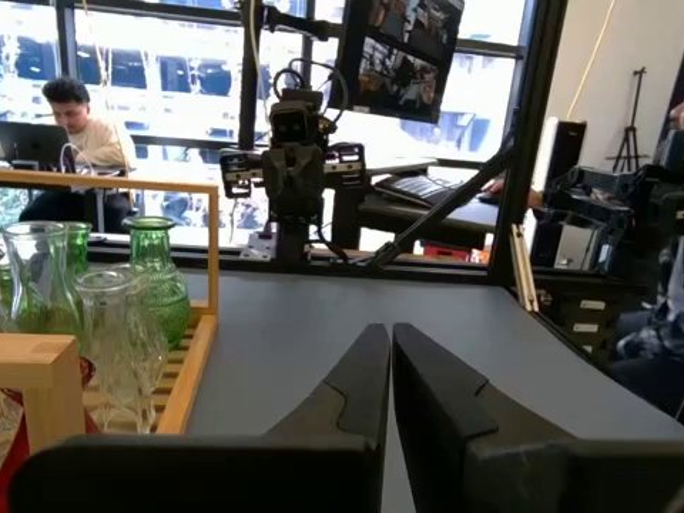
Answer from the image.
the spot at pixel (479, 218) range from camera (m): 1.0
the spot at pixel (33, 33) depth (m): 2.9
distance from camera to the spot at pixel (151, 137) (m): 3.3
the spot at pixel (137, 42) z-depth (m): 3.1
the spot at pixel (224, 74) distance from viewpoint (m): 3.2
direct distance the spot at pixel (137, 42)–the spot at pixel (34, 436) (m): 3.5
